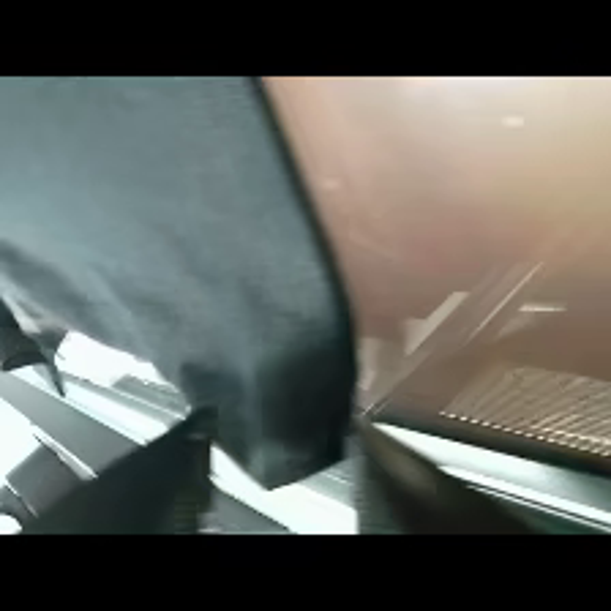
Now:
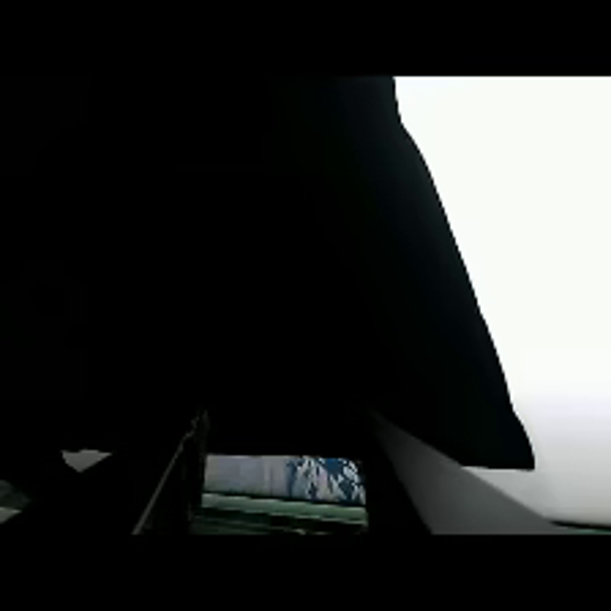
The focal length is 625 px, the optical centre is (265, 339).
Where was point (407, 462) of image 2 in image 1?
on the gripper
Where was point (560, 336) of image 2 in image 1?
out of view
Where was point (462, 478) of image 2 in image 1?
on the gripper
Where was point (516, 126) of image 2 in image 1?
out of view
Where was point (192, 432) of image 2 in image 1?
on the gripper
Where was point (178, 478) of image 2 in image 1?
on the gripper
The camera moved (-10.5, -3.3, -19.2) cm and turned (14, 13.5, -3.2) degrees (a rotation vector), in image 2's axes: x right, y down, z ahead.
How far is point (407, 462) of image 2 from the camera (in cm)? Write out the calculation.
Match in image 1: it moves with the camera, so can't triangulate
Estimated depth ≈ 12.9 cm
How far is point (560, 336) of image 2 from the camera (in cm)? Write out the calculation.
Match in image 1: out of view, so can't triangulate
Estimated depth ≈ 26.8 cm
